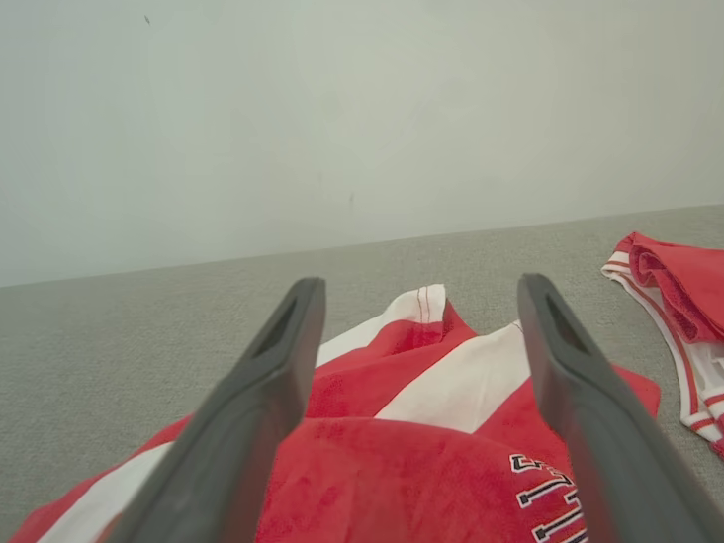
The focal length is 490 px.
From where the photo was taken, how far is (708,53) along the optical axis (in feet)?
1.543

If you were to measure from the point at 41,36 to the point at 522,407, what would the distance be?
69.3cm

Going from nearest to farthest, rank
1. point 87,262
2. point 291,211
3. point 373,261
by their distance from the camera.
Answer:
1. point 373,261
2. point 291,211
3. point 87,262

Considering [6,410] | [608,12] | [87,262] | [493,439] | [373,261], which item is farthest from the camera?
[87,262]

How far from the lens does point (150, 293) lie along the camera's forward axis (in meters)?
0.460

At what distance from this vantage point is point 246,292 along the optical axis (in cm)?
42.0

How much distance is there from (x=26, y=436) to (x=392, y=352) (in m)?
0.223

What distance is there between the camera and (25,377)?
37.0 cm

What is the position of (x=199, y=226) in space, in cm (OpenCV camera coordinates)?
(-21.5, -6.2, 69.8)

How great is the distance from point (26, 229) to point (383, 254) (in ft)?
1.917

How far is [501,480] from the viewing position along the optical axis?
0.607ft

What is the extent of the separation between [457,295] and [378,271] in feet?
0.270

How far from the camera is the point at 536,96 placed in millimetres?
530

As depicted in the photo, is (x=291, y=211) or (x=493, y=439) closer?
(x=493, y=439)

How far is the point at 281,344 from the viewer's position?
0.304 ft

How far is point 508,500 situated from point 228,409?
5.66 inches

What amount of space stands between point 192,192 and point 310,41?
251 mm

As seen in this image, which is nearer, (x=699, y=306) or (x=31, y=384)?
(x=699, y=306)

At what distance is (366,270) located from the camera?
41.7 cm

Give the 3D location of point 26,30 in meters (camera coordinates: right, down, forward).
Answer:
(-0.391, -0.284, 0.625)

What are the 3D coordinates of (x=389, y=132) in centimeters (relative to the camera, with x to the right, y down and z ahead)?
(3.4, -16.7, 58.5)

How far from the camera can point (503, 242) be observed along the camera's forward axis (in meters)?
0.418

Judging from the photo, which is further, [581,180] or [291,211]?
[291,211]
